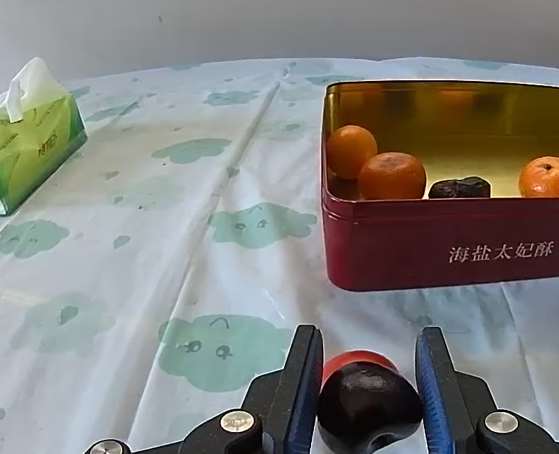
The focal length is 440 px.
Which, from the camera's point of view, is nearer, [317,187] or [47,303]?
[47,303]

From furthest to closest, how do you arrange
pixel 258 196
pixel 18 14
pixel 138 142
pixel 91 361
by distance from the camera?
1. pixel 18 14
2. pixel 138 142
3. pixel 258 196
4. pixel 91 361

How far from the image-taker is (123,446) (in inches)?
2.97

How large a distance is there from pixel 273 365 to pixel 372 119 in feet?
0.754

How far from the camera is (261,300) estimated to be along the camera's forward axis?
21.6 centimetres

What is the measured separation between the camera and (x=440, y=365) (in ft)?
0.315

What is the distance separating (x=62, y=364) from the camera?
0.196 m

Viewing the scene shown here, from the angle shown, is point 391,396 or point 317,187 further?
point 317,187

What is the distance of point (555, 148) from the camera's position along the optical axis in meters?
0.316

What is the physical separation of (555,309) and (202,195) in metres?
0.234

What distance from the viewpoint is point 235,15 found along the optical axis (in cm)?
67.0

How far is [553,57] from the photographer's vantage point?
0.579 metres

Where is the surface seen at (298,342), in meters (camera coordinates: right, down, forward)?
(0.004, 0.030, 0.112)

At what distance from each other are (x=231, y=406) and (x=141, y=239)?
0.138 m

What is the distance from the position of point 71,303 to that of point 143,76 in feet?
1.461

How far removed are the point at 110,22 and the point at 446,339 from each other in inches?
31.38

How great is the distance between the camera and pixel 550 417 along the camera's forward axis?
13.9cm

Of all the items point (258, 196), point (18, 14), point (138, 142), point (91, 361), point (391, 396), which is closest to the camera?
point (391, 396)

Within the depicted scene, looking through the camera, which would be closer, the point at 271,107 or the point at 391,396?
the point at 391,396

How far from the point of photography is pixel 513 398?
5.91 inches

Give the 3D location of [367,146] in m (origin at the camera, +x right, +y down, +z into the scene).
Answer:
(0.058, -0.054, 0.285)

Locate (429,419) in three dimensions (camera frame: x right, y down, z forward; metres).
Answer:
(0.034, 0.046, 0.092)

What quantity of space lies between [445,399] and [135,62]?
2.676ft
